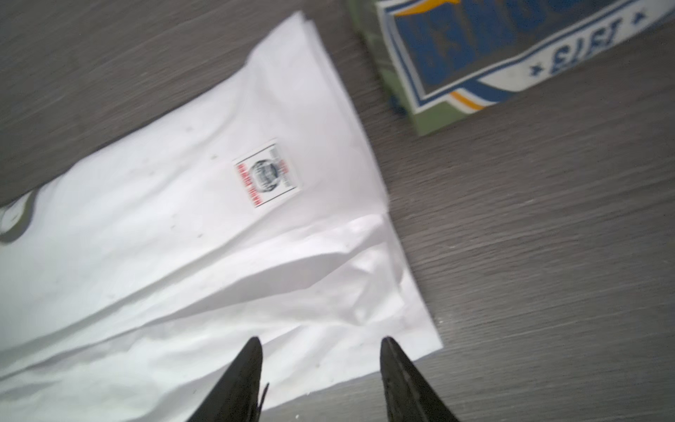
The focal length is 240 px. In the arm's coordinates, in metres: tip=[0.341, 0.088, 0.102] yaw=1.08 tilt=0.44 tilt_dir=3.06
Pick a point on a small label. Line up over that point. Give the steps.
Small label: at (266, 173)
Going straight down, the gripper lands at: (352, 276)
Error right in the picture ~ -0.065 m
Error up in the picture ~ 0.072 m
Picture right, in the arm's axes = (cos(yaw), sin(yaw)) = (cos(1.08), sin(1.08)) = (0.471, 0.882)
Picture up, in the arm's axes = (-sin(yaw), cos(yaw)) = (-0.882, 0.471)
Move = error right * picture right + error up * picture up = -0.065 * (0.471, 0.882) + 0.072 * (-0.882, 0.471) = (-0.094, -0.023) m
Target = tip + move = (0.341, 0.088) + (-0.094, -0.023) = (0.247, 0.065) m
Distance to move = sqrt((-0.094)**2 + (-0.023)**2) = 0.097 m
Lined up before the move (within 0.02 m)? 0.097 >= 0.02, so no
